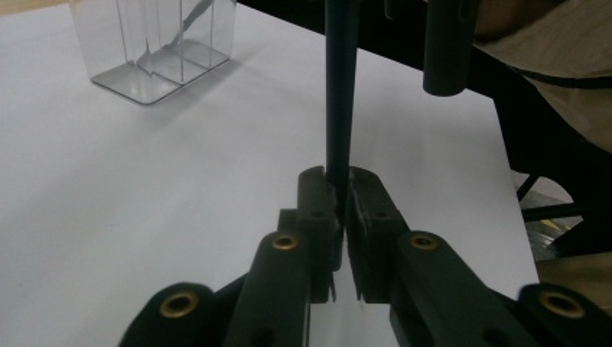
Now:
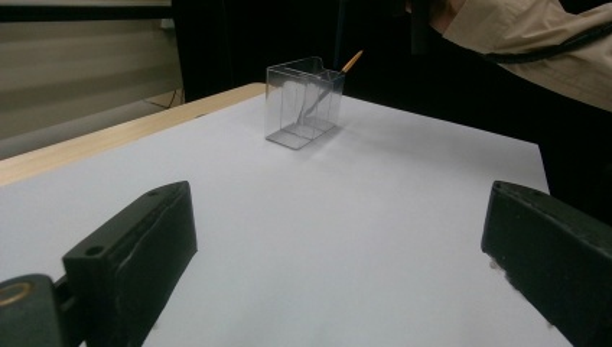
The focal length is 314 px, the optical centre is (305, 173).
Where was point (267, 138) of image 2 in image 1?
[94, 80]
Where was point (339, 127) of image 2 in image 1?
[235, 63]
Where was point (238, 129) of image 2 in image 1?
[43, 57]
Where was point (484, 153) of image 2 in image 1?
[435, 112]
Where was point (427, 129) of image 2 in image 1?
[365, 70]
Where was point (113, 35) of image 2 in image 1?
out of view
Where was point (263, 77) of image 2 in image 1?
out of view
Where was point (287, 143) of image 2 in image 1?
[131, 93]
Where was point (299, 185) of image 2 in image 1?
[134, 187]
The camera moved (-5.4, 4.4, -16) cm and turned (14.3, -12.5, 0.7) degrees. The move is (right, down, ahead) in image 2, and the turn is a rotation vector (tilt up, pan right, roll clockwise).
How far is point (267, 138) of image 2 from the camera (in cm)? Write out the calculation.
In image 1: (94, 80)
Lens distortion: small
With the camera's turn undone = (94, 80) rotated by (-14.3, 12.5, -0.7) degrees = (187, 168)
Disparity in x = 187 - 267 = -80 px
Pixels from centre = 187 - 305 = -118 px
Depth = (focal length × move right - pixels from centre × move ahead) / disparity = (314 × (-5.4) - (-118) × (-16)) / (-80) = (-1695.6 - 1888) / (-80) = -3583.6 / (-80) = 44.8 cm
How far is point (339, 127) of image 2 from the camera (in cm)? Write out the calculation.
In image 1: (235, 63)
Lens distortion: small
With the camera's turn undone = (235, 63) rotated by (-14.3, 12.5, -0.7) degrees = (306, 148)
Disparity in x = 306 - 339 = -33 px
Pixels from centre = 306 - 305 = 1 px
Depth = (focal length × move right - pixels from centre × move ahead) / disparity = (314 × (-5.4) - 1 × (-16)) / (-33) = (-1695.6 - (-16)) / (-33) = -1679.6 / (-33) = 50.9 cm
